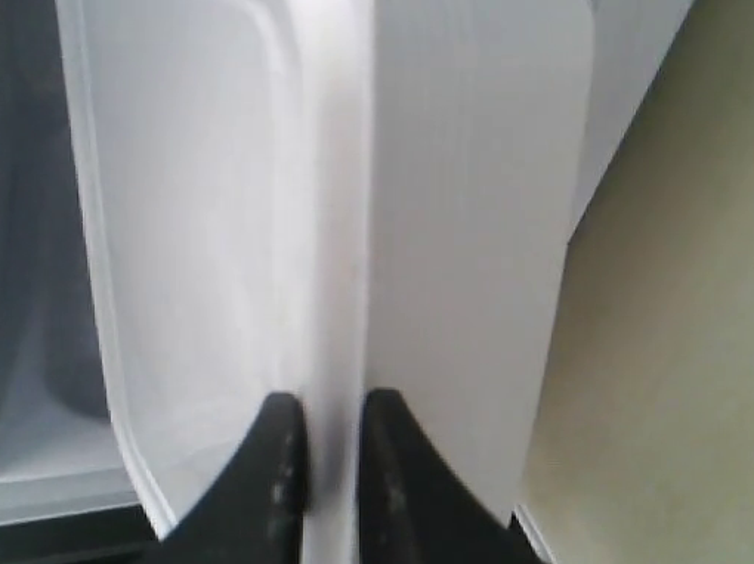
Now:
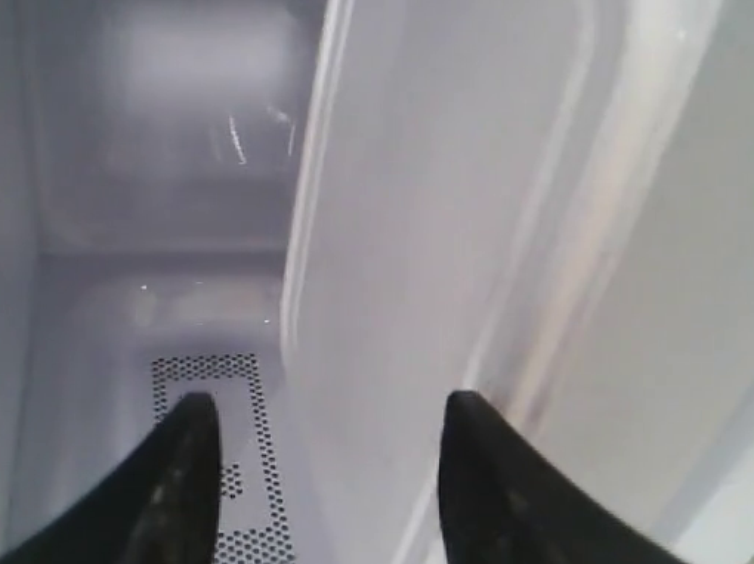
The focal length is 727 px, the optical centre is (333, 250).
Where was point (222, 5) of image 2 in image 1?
out of view
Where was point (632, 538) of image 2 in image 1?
on the gripper
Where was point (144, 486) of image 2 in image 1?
on the gripper
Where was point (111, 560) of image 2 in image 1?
on the gripper
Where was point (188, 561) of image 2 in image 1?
on the gripper
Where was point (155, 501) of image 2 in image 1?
on the gripper
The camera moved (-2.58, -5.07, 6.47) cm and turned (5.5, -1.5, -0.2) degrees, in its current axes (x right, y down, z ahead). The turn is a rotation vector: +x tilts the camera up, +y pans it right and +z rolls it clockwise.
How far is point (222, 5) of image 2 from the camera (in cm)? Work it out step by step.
Match in image 1: out of view, so can't triangulate
Estimated depth ≈ 37.5 cm
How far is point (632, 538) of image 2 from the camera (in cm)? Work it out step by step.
Match in image 1: it moves with the camera, so can't triangulate
Estimated depth ≈ 7.7 cm
